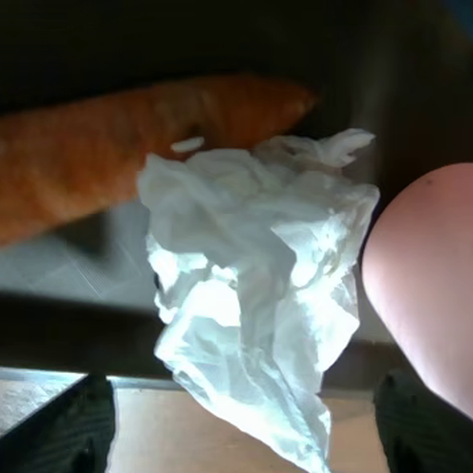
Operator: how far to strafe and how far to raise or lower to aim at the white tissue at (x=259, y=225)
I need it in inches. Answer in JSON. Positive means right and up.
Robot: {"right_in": 0.2, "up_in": 1.5}
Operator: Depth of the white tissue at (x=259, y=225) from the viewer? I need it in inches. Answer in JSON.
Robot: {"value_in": 3.2}
